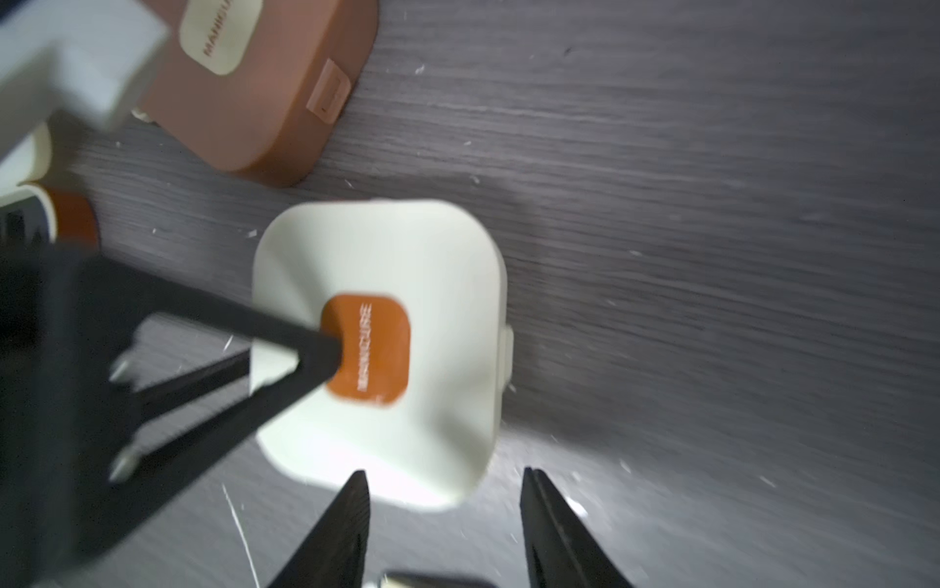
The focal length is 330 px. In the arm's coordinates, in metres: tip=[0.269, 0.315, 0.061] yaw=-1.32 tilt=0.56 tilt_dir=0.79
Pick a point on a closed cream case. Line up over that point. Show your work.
Closed cream case: at (407, 254)
Going straight down, the gripper lands at: (477, 455)
Error right in the image: about -0.025 m
Error up in the image: about 0.064 m
Image right, in the arm's axes = (cos(yaw), sin(yaw)) = (cos(-1.32), sin(-1.32)) = (0.248, -0.969)
Image up, in the arm's axes = (-sin(yaw), cos(yaw)) = (0.969, 0.248)
Move = error right * image right + error up * image up = -0.025 * (0.248, -0.969) + 0.064 * (0.969, 0.248) = (0.056, 0.040) m
Target = tip + move = (0.269, 0.315) + (0.056, 0.040) = (0.325, 0.355) m
Length of the move = sqrt(0.056^2 + 0.040^2) = 0.069 m
Lined up before the move (within 0.02 m)? 0.069 >= 0.02, so no
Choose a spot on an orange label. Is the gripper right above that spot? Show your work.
Orange label: at (368, 349)
Going straight down, the gripper lands at: (477, 455)
Error right in the image: about -0.040 m
Error up in the image: about 0.032 m
Image right, in the arm's axes = (cos(yaw), sin(yaw)) = (cos(-1.32), sin(-1.32)) = (0.248, -0.969)
Image up, in the arm's axes = (-sin(yaw), cos(yaw)) = (0.969, 0.248)
Move = error right * image right + error up * image up = -0.040 * (0.248, -0.969) + 0.032 * (0.969, 0.248) = (0.021, 0.047) m
Target = tip + move = (0.269, 0.315) + (0.021, 0.047) = (0.290, 0.362) m
Length of the move = sqrt(0.021^2 + 0.047^2) = 0.051 m
Lined up (within 0.02 m)? 0.051 >= 0.02, so no
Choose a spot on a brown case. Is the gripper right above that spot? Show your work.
Brown case: at (265, 102)
Going straight down, the gripper lands at: (477, 455)
Error right in the image: about -0.088 m
Error up in the image: about 0.124 m
Image right, in the arm's axes = (cos(yaw), sin(yaw)) = (cos(-1.32), sin(-1.32)) = (0.248, -0.969)
Image up, in the arm's axes = (-sin(yaw), cos(yaw)) = (0.969, 0.248)
Move = error right * image right + error up * image up = -0.088 * (0.248, -0.969) + 0.124 * (0.969, 0.248) = (0.098, 0.116) m
Target = tip + move = (0.269, 0.315) + (0.098, 0.116) = (0.367, 0.431) m
Length of the move = sqrt(0.098^2 + 0.116^2) = 0.152 m
Lined up (within 0.02 m)? 0.152 >= 0.02, so no
